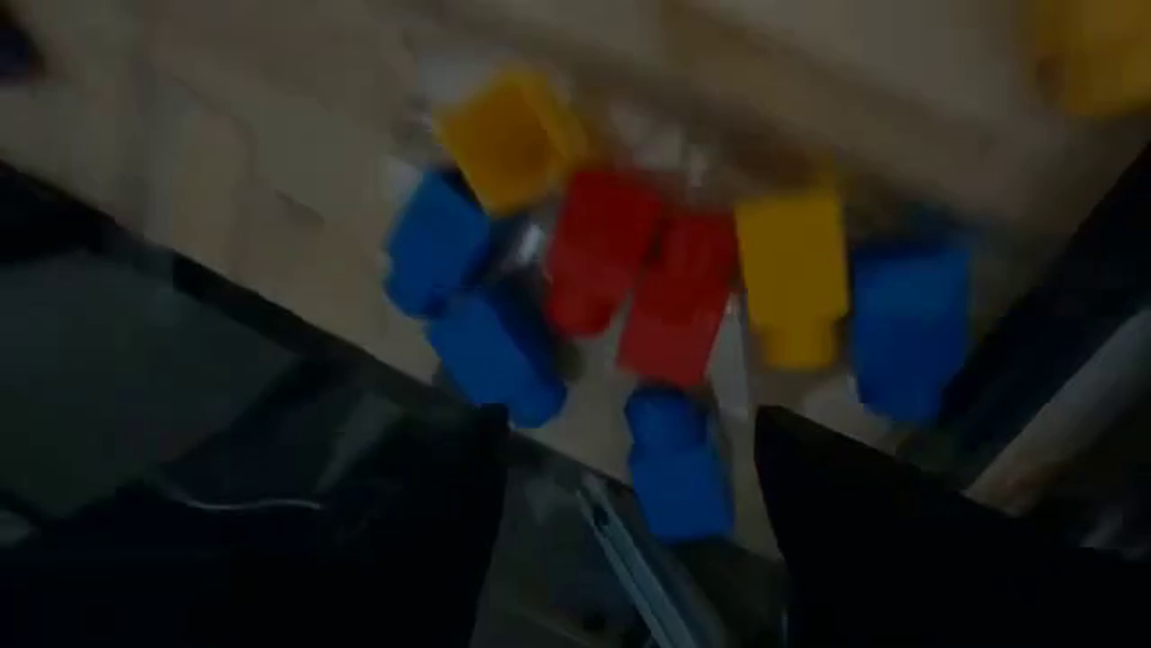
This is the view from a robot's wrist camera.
| width of the yellow block at (794, 249) | 31 mm. |
| the yellow block at (794, 249) span | 60 mm. |
| the small blue block at (680, 483) measured length | 61 mm. |
